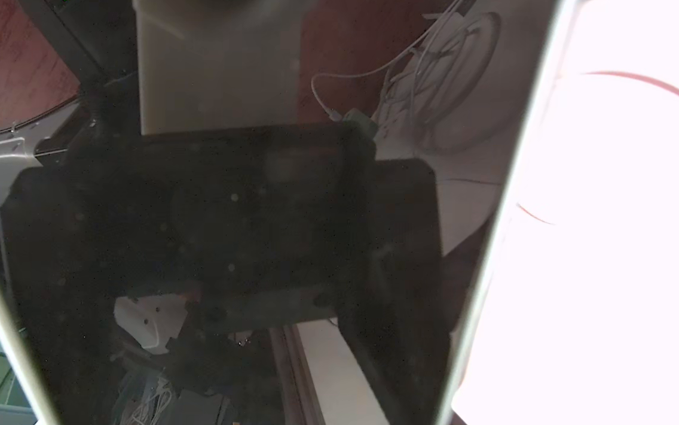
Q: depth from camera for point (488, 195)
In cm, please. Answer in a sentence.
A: Point (488, 195) has a depth from the camera of 6.4 centimetres.
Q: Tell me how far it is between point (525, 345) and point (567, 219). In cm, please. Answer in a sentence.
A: The real-world distance between point (525, 345) and point (567, 219) is approximately 7.1 centimetres.
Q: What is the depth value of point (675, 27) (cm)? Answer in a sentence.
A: Point (675, 27) lies at roughly 26.2 centimetres from the camera.
